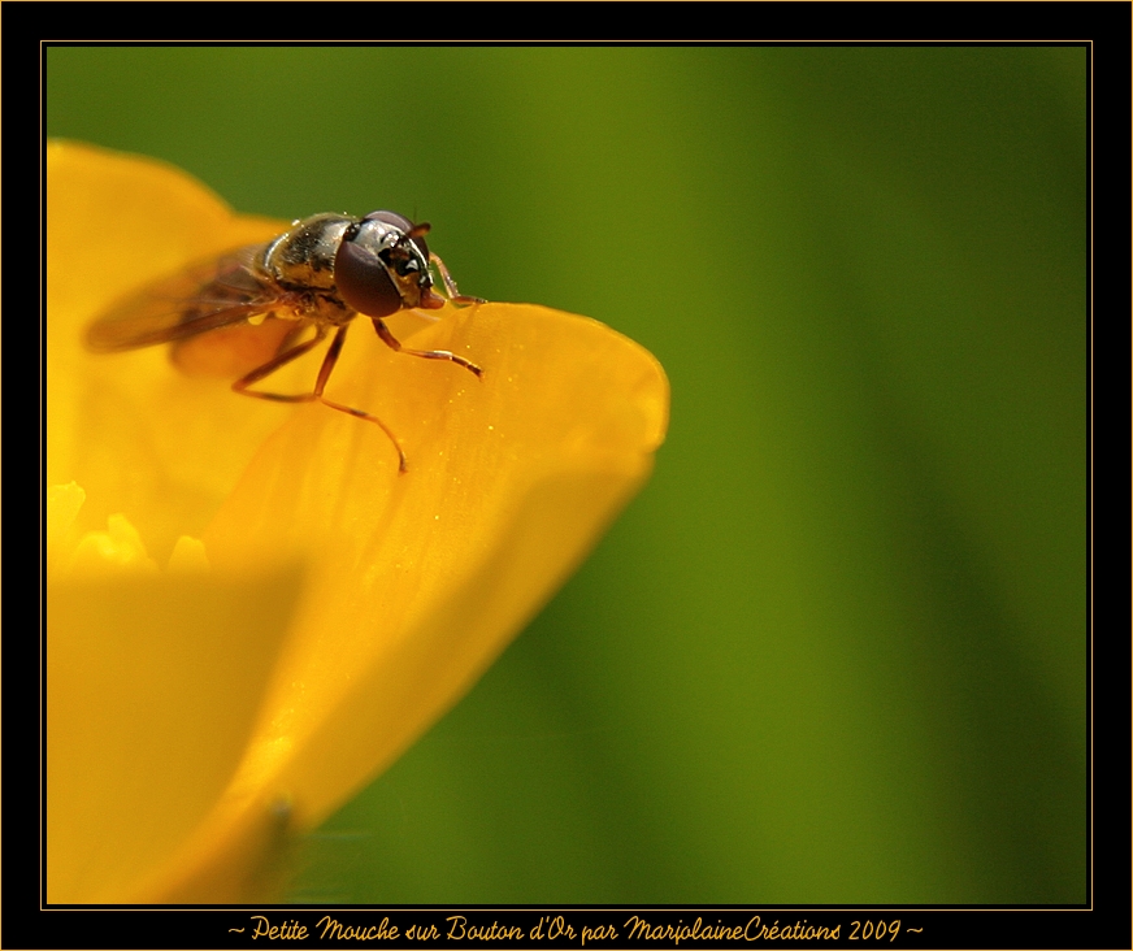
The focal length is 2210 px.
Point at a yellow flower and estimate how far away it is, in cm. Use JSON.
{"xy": [286, 543], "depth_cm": 3.5}
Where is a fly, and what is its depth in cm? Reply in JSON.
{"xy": [292, 298], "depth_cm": 4.3}
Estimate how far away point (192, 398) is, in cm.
4.3
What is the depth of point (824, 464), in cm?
4.1
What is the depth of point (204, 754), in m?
0.033
